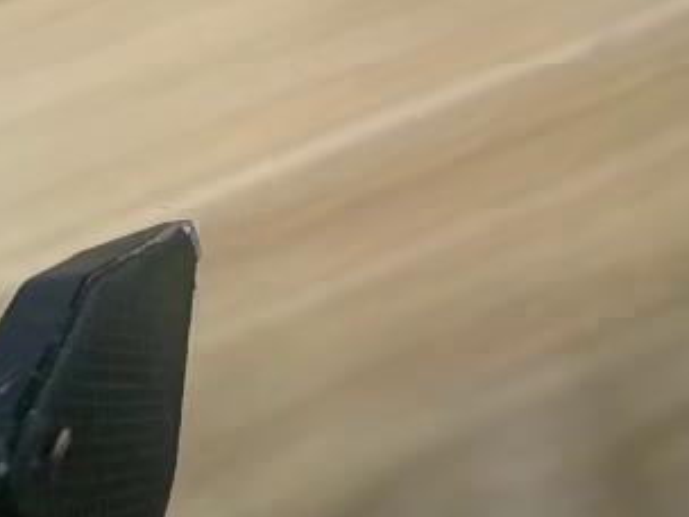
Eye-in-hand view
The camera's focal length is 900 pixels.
The depth of point <363, 477> is 15 centimeters.
Point <316, 202> sits 18 centimeters from the camera.
Of point <615, 157> and point <540, 475>, the shallower in depth is point <540, 475>.
The camera is separated from point <429, 48> by 20 centimeters.
Point <166, 44> has a depth from the camera of 20 centimeters.
